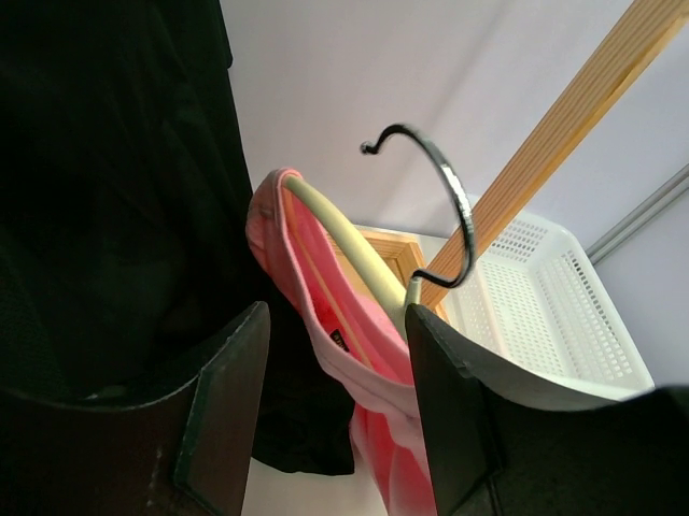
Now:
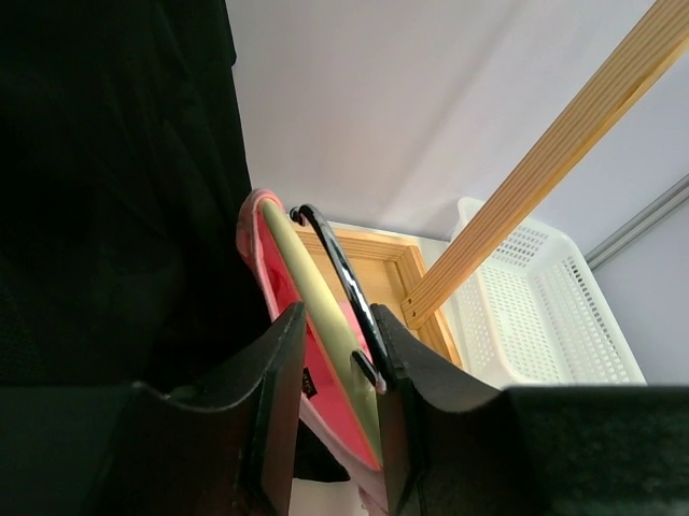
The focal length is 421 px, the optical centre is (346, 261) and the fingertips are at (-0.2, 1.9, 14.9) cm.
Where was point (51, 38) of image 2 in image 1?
[46, 37]
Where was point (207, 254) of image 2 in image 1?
[208, 249]
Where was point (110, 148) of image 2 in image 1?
[109, 145]
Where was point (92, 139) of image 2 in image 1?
[91, 135]
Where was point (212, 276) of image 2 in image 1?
[214, 271]
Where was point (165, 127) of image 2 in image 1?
[164, 127]
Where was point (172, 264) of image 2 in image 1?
[173, 258]
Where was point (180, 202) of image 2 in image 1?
[181, 199]
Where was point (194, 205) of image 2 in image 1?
[195, 202]
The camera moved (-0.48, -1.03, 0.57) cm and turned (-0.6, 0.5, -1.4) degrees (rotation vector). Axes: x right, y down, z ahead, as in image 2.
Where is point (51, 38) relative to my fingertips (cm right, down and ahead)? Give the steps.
In image 1: (46, 37)
Lens distortion: small
With the camera's turn undone = (46, 37) rotated by (0.6, -0.5, 1.4) degrees = (44, 22)
Parallax in y = 22 - 38 = -16 px
Pixels from centre = 22 - 261 = -239 px
Depth = (focal length · move down - pixels from centre · move ahead) / parallax = (421 · (-1.03) - (-239) · 0.57) / (-16) = (-433.63 - (-136.23)) / (-16) = -297.4 / (-16) = 18.6 cm
Right of the camera ≈ -13.2 cm
Down from the camera ≈ -10.0 cm
Offset = (right, down, depth) - fingertips = (-13.2, -10.0, 18.6) - (-0.2, 1.9, 14.9) = (-13.0, -11.9, 3.7) cm
Would the fingertips close on that exact spot? no
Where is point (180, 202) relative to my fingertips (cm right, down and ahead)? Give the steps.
In image 1: (181, 199)
Lens distortion: small
With the camera's turn undone = (181, 199) rotated by (0.6, -0.5, 1.4) degrees = (178, 190)
Parallax in y = 190 - 202 = -12 px
Pixels from centre = 190 - 261 = -71 px
Depth = (focal length · move down - pixels from centre · move ahead) / parallax = (421 · (-1.03) - (-71) · 0.57) / (-12) = (-433.63 - (-40.47)) / (-12) = -393.16 / (-12) = 32.8 cm
Right of the camera = (x - centre x) · depth / focal length = (180 - 346) · 32.8 / 421 = -12.9 cm
Down from the camera = (y - centre y) · depth / focal length = (202 - 261) · 32.8 / 421 = -4.6 cm
Offset = (right, down, depth) - fingertips = (-12.9, -4.6, 32.8) - (-0.2, 1.9, 14.9) = (-12.7, -6.5, 17.9) cm
Would the fingertips close on that exact spot? no
